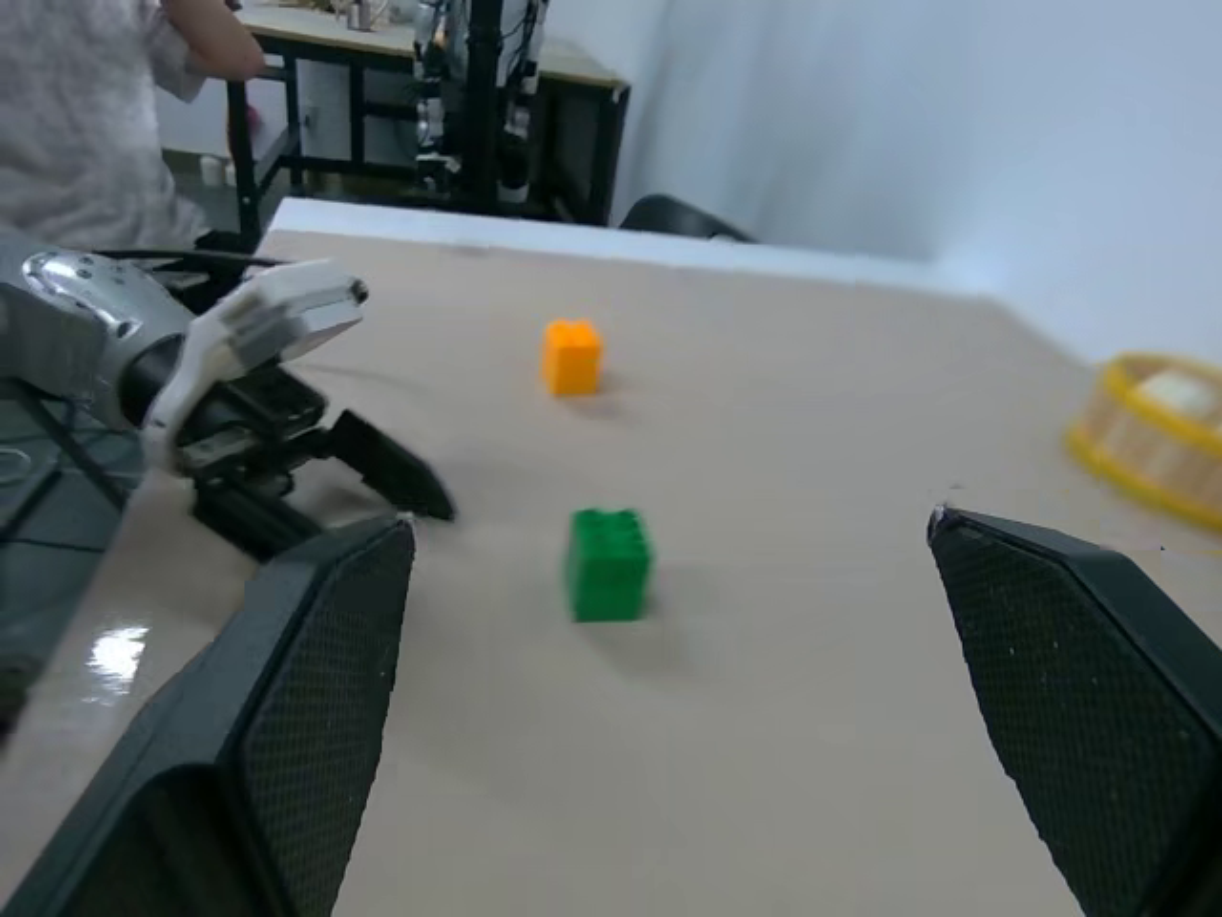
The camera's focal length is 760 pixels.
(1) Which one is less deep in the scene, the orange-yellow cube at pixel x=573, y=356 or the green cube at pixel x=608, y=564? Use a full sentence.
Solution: From the camera's viewpoint, the closer of the orange-yellow cube at pixel x=573, y=356 and the green cube at pixel x=608, y=564 is the green cube.
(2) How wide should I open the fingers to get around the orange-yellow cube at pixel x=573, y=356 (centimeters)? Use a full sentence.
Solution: Side to side, the width of the orange-yellow cube at pixel x=573, y=356 is about 3.6 centimeters.
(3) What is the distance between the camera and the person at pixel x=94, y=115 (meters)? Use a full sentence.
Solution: From where the picture was taken, the person at pixel x=94, y=115 is about 0.988 meters away.
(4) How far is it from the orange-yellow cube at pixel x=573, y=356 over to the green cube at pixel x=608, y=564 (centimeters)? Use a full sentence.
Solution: The distance of the orange-yellow cube at pixel x=573, y=356 from the green cube at pixel x=608, y=564 is about 19.9 centimeters.
